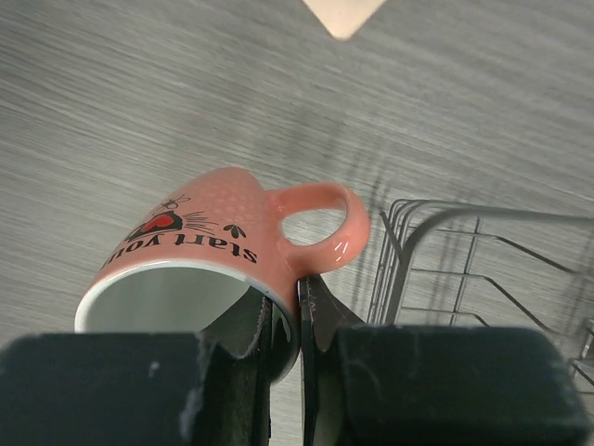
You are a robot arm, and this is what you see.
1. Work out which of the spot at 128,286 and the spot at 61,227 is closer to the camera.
spot at 128,286
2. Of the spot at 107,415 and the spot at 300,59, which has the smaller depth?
spot at 107,415
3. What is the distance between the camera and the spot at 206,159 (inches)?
9.7
